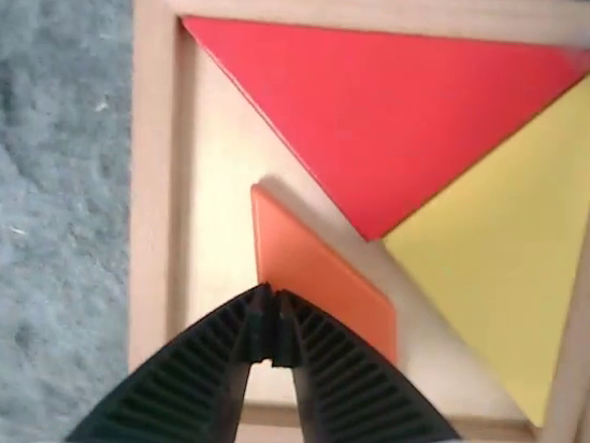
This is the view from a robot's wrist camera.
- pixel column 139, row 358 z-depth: 128 mm.
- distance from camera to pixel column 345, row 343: 103 mm.
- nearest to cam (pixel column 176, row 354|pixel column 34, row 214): Pixel column 176, row 354.
